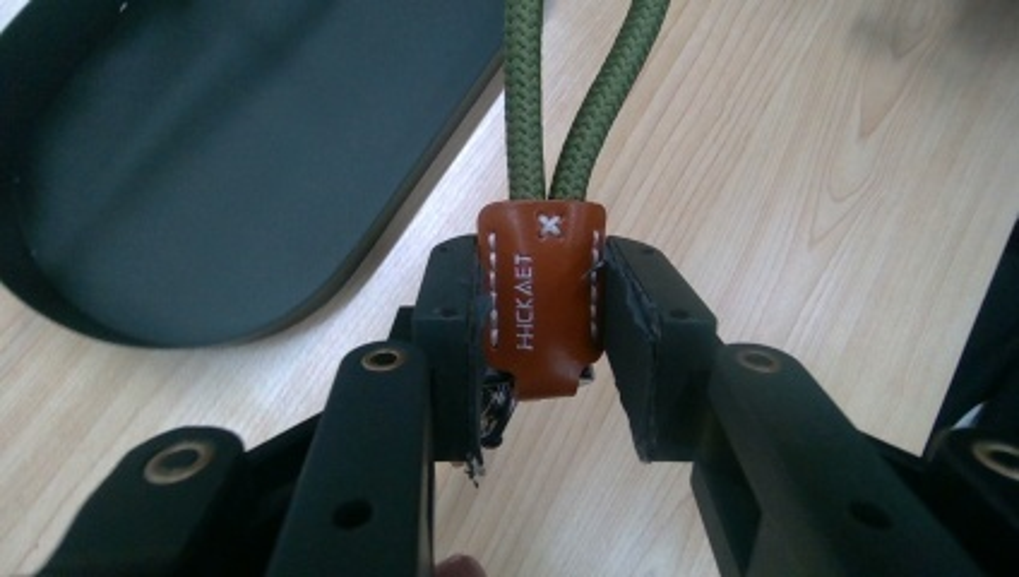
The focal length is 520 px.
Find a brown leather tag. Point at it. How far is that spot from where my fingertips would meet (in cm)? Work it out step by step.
Where the fingertips would meet: at (532, 266), depth: about 10.8 cm
Brown leather tag: at (539, 234), depth: about 9.5 cm
Forward = object depth - fingertip depth = 9.5 - 10.8 = -1.3 cm
Right of the fingertips: about 0.1 cm
Down from the fingertips: about -0.5 cm
Total distance = sqrt(forward^2 + right^2 + down^2) = sqrt((-1.3)^2 + 0.1^2 + (-0.5)^2) = 1.4 cm
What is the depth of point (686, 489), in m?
0.241
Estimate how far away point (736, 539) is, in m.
0.067
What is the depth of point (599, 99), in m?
0.099
